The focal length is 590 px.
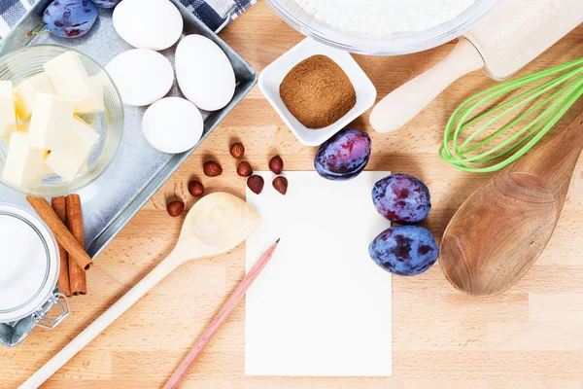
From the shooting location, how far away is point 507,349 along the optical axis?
0.69 m

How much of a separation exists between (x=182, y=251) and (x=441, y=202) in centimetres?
30

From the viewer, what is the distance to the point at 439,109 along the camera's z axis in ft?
2.19

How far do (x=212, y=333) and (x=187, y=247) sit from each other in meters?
0.10

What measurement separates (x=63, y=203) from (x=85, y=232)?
38 mm

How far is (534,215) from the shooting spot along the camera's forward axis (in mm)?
649

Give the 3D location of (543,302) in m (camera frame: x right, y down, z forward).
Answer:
(0.30, 0.13, 0.69)

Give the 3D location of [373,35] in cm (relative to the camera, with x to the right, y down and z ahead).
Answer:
(8, -15, 54)

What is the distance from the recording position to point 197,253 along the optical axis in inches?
25.8

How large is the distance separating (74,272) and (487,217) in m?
0.46

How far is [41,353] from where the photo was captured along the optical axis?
0.67m

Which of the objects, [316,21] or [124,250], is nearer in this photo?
[316,21]

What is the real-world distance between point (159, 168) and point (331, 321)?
268 mm

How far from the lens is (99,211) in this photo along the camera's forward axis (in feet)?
2.06

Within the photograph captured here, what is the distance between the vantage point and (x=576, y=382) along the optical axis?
688 millimetres

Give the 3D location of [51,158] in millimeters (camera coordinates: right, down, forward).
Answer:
(-216, -33, 527)

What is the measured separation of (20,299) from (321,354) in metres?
0.33

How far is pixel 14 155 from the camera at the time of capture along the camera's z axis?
0.52 metres

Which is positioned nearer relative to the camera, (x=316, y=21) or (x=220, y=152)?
(x=316, y=21)

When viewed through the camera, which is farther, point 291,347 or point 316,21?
point 291,347

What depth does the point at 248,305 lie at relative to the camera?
26.7 inches
